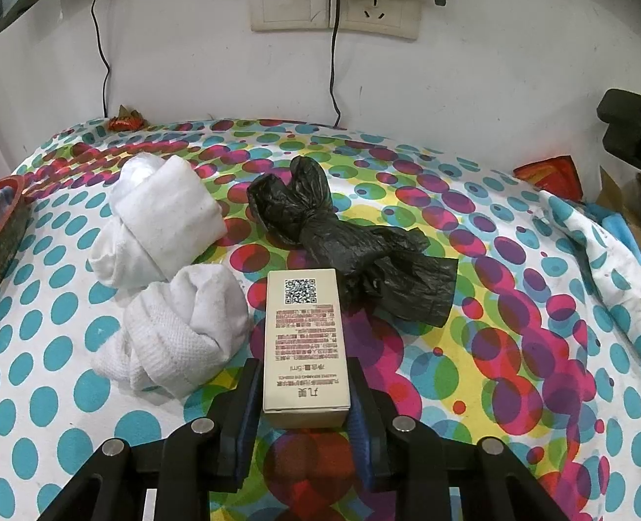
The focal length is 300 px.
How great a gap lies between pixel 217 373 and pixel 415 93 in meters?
0.299

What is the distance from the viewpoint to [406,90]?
264 mm

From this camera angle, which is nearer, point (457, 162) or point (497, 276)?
point (497, 276)

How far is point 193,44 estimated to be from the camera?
27.3cm

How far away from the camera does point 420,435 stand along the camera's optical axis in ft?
0.223

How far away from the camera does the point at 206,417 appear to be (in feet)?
0.253

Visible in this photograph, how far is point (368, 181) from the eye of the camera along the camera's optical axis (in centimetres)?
23.8

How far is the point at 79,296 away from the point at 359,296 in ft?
0.563

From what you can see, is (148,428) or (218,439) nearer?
(218,439)

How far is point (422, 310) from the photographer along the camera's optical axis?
131mm

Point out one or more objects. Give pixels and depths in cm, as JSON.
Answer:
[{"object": "table", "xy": [521, 400], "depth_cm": 11.3}, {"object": "knotted black bag", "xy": [350, 247], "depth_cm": 13.2}, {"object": "tall cream box", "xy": [304, 338], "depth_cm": 10.6}]

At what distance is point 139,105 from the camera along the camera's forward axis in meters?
0.349

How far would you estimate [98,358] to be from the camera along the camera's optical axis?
0.324ft

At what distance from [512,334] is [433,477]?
11.9cm

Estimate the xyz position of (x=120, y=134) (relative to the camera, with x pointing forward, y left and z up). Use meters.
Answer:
(0.341, 0.284, 0.193)

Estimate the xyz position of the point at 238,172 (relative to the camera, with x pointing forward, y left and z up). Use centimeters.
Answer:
(24.3, 6.8, 7.5)

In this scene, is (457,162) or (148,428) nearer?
(148,428)

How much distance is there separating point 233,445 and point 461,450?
0.207 feet
